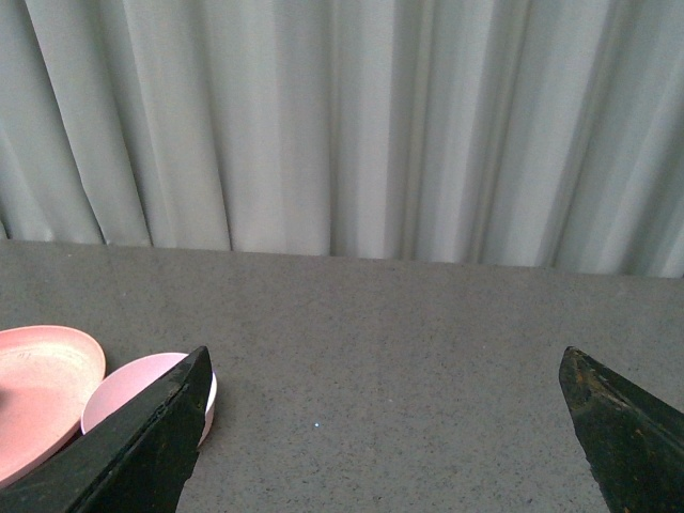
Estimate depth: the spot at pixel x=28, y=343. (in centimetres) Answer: 52
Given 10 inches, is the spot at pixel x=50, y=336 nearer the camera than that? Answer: no
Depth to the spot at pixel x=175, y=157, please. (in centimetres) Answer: 65
